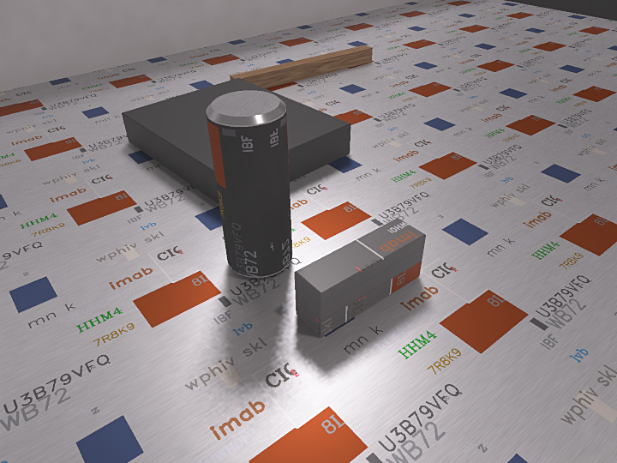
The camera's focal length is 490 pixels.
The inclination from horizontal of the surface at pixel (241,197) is 90°.
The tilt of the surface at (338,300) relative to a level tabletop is 90°.
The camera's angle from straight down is 53°.
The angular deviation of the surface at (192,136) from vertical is 90°.
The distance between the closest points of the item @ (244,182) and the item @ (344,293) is 4.1 centimeters.
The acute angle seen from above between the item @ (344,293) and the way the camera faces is 52°.
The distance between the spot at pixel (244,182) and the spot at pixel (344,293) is 10.0 centimeters.
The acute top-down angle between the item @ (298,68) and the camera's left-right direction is 34°.
